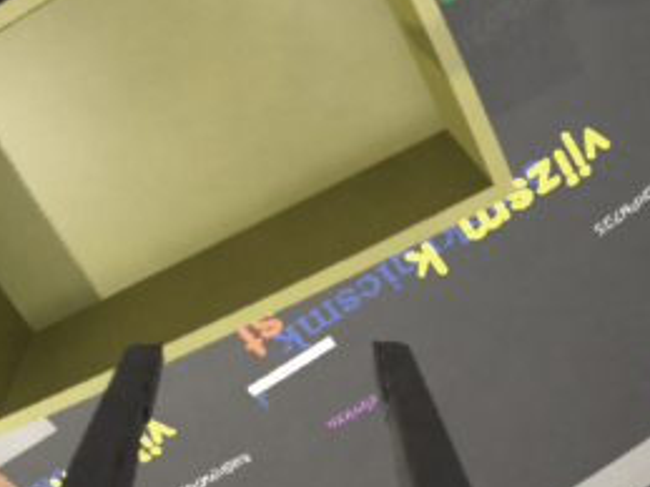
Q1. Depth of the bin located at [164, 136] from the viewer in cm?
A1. about 25.8 cm

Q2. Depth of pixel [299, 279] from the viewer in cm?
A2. about 22.3 cm

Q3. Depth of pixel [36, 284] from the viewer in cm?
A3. about 27.6 cm

